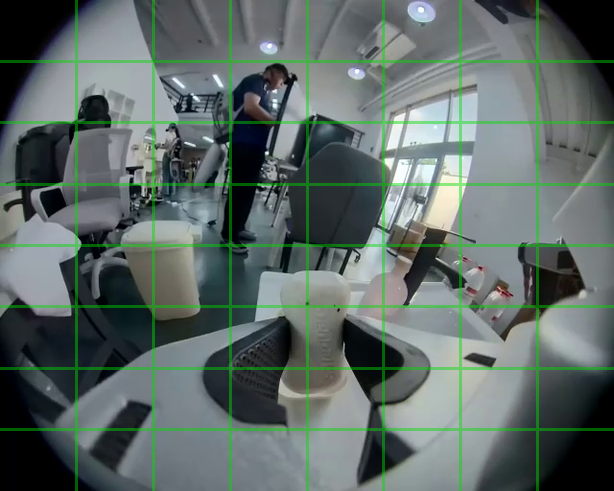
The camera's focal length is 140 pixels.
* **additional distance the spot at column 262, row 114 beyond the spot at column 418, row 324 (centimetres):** 45
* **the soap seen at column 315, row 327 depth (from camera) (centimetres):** 8
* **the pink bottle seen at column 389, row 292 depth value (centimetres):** 23
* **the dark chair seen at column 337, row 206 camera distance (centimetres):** 56
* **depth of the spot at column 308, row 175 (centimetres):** 49
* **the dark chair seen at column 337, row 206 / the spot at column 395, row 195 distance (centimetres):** 423
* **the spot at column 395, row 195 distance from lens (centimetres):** 380
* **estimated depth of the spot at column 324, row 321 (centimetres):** 8
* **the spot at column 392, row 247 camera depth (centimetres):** 268
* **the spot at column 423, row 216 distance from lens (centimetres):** 286
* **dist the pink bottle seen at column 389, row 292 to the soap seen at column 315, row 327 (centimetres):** 21
